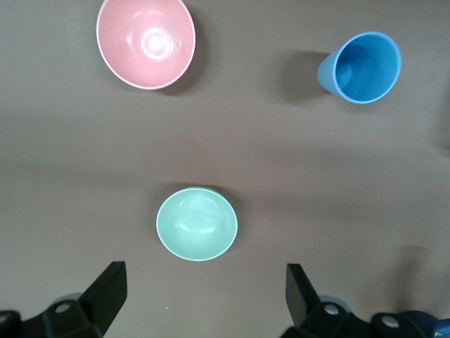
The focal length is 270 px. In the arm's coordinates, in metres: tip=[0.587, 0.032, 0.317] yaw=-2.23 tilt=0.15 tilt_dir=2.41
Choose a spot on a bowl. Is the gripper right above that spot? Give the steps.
Bowl: at (145, 36)
Spot straight below the gripper: (220, 156)
Gap right in the image ≈ -0.109 m
Gap up in the image ≈ 0.189 m
Image right, in the arm's axes = (cos(yaw), sin(yaw)) = (cos(-2.23), sin(-2.23)) = (-0.612, -0.790)
Image up, in the arm's axes = (-sin(yaw), cos(yaw)) = (0.790, -0.612)
Move = gap right × image right + gap up × image up = -0.109 × (-0.612, -0.790) + 0.189 × (0.790, -0.612) = (0.216, -0.030) m
New position = tip + move = (0.587, 0.032) + (0.216, -0.030) = (0.803, 0.002) m
Distance to move = √(0.216² + (-0.030)²) = 0.218 m
Lined up (within 0.02 m)? 0.218 ≥ 0.02, so no
